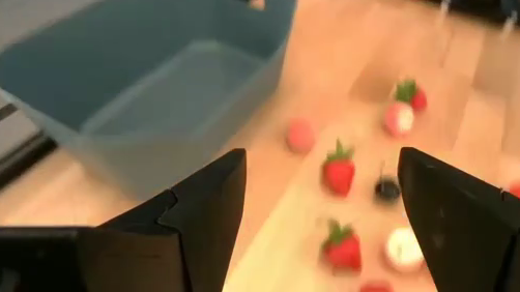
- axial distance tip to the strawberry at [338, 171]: 19.1 centimeters
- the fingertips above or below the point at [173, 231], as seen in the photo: above
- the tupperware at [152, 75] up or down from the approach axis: down
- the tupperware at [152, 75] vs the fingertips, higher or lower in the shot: higher
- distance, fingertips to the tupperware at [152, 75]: 39.0 centimeters
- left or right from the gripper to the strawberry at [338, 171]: right
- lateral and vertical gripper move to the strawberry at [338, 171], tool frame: 3.7 centimeters to the right and 11.4 centimeters down
